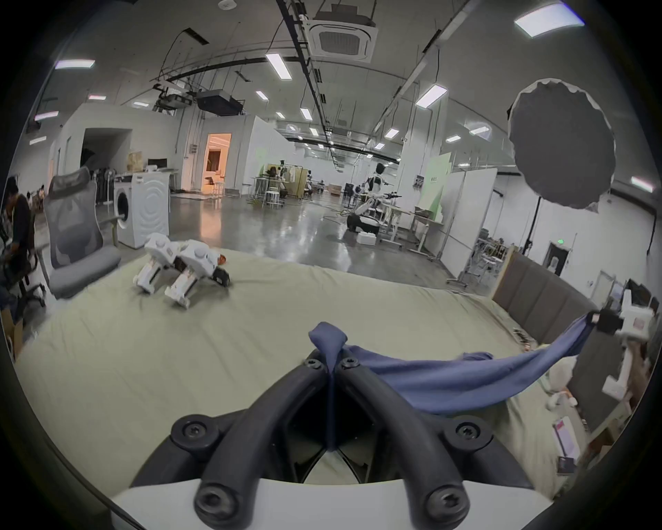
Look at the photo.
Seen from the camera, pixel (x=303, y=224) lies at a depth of 3.9 m.
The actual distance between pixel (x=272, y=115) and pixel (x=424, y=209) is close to 6.8 m.
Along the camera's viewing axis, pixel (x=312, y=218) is 4.6 m out.
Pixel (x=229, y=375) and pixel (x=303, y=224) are 3.7 m apart.
